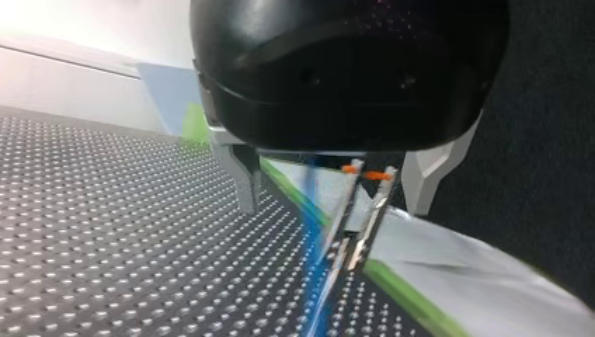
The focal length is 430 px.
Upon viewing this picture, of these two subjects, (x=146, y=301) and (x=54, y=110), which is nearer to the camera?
(x=146, y=301)

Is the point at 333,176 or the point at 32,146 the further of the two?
the point at 333,176

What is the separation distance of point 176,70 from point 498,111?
0.894m

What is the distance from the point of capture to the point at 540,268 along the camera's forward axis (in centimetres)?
76.8

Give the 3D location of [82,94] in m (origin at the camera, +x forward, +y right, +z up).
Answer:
(1.142, -0.587, 0.232)

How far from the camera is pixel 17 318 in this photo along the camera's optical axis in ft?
0.886

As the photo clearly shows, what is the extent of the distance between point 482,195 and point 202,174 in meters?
0.541

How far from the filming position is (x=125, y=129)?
0.765 meters

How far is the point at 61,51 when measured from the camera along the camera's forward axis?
1.085 meters

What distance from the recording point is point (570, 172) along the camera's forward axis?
0.751 meters

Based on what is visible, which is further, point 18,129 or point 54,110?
point 54,110

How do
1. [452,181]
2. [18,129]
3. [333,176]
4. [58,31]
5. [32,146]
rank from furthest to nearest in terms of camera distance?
[58,31] → [333,176] → [452,181] → [18,129] → [32,146]

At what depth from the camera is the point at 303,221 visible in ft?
1.975

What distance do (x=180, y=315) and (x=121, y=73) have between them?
1.033 meters

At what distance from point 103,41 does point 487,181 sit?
3.392ft

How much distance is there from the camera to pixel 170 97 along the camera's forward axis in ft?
3.954

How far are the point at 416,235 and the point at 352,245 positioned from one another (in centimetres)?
52.6

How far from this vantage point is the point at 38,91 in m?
1.087

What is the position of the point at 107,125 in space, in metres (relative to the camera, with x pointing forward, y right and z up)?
(0.750, -0.342, 0.098)

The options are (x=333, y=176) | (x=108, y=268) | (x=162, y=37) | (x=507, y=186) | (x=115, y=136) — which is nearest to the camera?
(x=108, y=268)

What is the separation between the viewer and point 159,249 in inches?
15.95

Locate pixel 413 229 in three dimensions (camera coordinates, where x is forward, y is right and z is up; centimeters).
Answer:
(77.6, 20.2, -8.7)

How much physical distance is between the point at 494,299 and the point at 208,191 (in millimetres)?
407
